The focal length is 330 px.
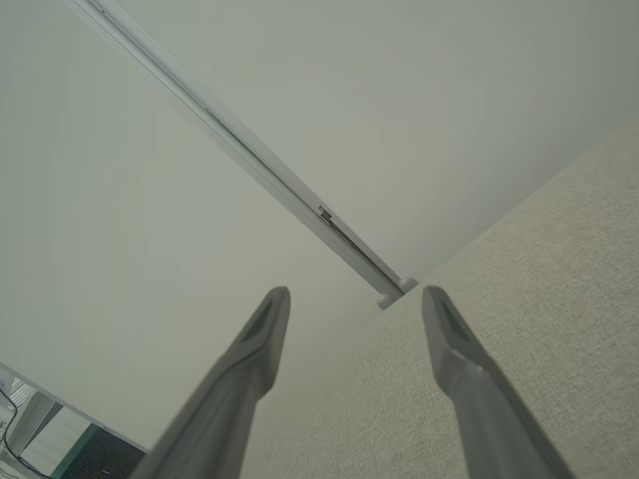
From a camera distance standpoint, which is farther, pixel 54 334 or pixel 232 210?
pixel 54 334

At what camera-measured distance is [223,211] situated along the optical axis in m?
0.776

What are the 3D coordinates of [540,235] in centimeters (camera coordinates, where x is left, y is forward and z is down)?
(-22.4, 31.6, -0.5)

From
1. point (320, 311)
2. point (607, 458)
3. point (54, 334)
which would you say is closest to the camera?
point (607, 458)

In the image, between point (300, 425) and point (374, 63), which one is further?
point (374, 63)

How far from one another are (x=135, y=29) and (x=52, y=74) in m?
0.209

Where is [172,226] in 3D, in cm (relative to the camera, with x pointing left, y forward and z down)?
(34.2, 80.3, -2.8)

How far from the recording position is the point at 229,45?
2.139 ft

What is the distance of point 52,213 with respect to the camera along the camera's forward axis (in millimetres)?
824

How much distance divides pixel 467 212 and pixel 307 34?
473 millimetres

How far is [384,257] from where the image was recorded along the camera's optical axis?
77.0 cm

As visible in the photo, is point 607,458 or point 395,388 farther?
point 395,388

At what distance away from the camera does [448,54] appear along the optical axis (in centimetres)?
60.7

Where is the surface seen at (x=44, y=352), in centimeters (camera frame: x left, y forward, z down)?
(79.7, 98.2, 32.9)

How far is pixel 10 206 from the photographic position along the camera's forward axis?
0.830 m

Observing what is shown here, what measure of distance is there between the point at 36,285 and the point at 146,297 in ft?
0.969

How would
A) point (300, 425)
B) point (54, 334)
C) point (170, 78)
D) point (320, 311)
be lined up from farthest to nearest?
point (54, 334) > point (320, 311) > point (170, 78) > point (300, 425)

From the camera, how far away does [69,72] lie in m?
0.710

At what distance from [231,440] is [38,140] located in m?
0.953

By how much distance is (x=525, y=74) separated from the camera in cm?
60.1

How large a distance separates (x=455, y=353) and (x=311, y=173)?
66.6 centimetres

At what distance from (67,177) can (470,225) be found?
0.910 meters

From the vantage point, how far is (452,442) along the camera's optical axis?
216 mm
